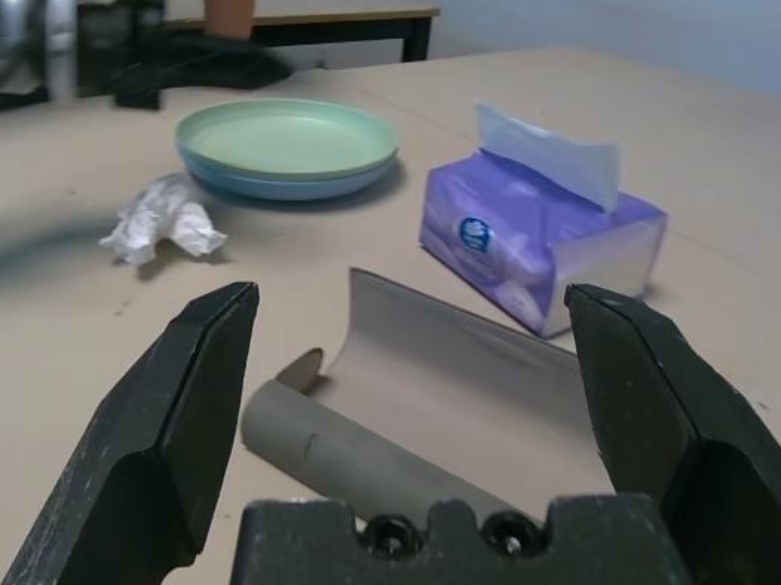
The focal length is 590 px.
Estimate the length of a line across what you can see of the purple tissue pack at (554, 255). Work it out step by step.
Real size ≈ 14.4 cm
Edges: (424, 215), (645, 284)
Apparent size = √((645 − 424)² + (284 − 215)²) = 232 px
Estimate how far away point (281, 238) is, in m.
0.40
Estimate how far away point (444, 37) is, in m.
1.91
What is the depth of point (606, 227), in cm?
32.0
